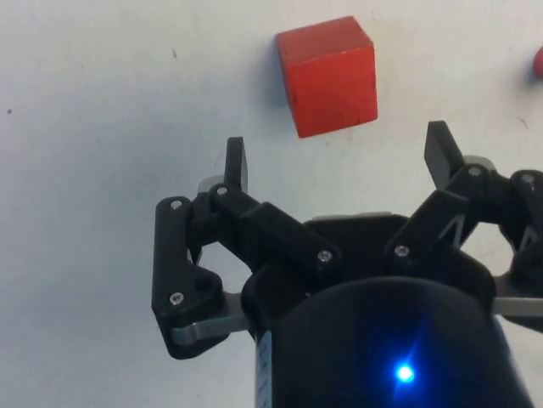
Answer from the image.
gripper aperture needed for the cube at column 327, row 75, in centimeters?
5.1 cm
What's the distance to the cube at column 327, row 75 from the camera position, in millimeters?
287 mm
